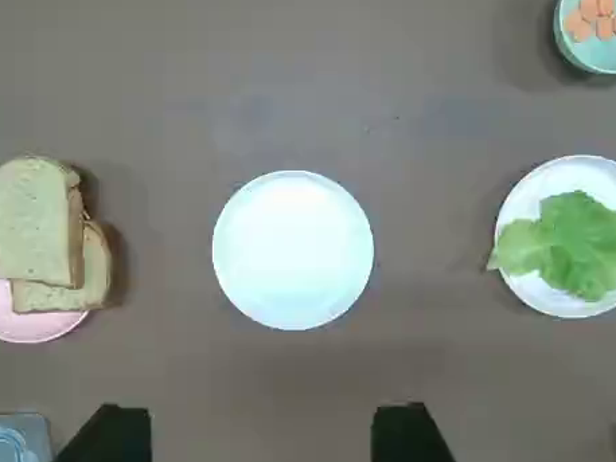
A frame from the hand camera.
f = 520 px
### What's the distance to the plain white plate at (x=291, y=249) from the camera position? (in cm)
~61.1 centimetres.

### what depth is pixel (x=354, y=445) at
(in cm)
~63.2 centimetres.

### Could you work out the distance between the plain white plate at (x=291, y=249) and pixel (x=113, y=157)? (in cm)
~23.6 centimetres.

### From where this photo was taken, how far away is pixel (x=45, y=218)? (in cm)
~57.2 centimetres.

### What distance is pixel (x=113, y=157) from the camera at? (in cm)
~61.3 centimetres.

### If I'm looking through this camera, how far away is pixel (x=351, y=406)? (in cm)
~62.8 centimetres.

### Work out how far pixel (x=463, y=198) is from the camera's viewpoint. (in cm)
~60.6 centimetres.

### What's the camera's distance to pixel (x=236, y=15)? (in cm)
~59.8 centimetres.

